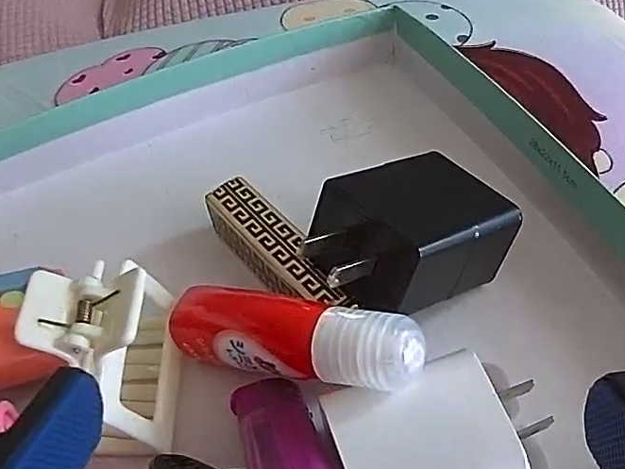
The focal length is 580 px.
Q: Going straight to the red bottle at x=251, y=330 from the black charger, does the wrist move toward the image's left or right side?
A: left
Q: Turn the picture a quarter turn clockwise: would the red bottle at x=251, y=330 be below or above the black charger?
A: above
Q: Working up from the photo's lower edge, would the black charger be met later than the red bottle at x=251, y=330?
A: yes
